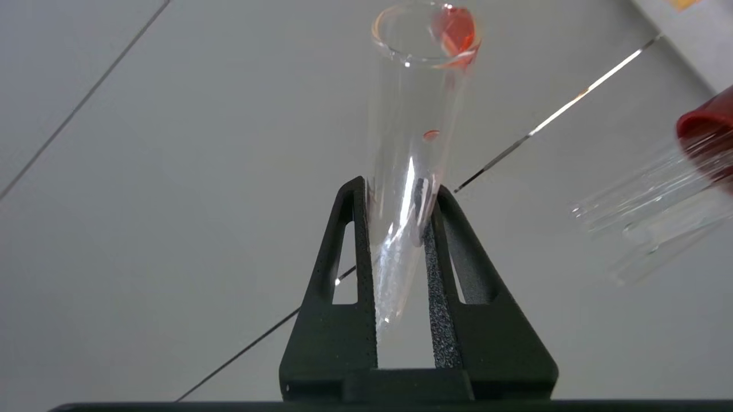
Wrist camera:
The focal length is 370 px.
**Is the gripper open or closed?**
The gripper is partly closed, with its fingers around a clear tube.

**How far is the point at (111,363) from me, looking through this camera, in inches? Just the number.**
20.9

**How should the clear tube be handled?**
Hold it gently, without squeezing hard.

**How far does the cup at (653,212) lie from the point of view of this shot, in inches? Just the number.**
14.2

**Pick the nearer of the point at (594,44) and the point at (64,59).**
point at (594,44)

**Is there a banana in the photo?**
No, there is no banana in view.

